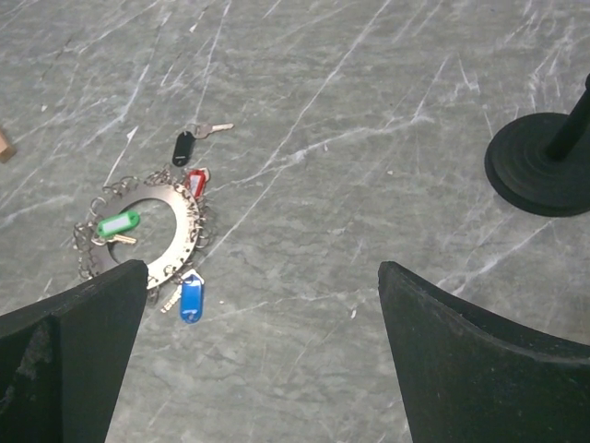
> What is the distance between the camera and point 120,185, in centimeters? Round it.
48 cm
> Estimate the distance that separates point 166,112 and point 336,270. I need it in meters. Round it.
0.32 m
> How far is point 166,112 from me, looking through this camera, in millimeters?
523 mm
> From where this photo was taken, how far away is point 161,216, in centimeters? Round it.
46 cm
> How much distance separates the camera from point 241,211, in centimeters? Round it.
44 cm
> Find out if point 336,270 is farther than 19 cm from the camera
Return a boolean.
true
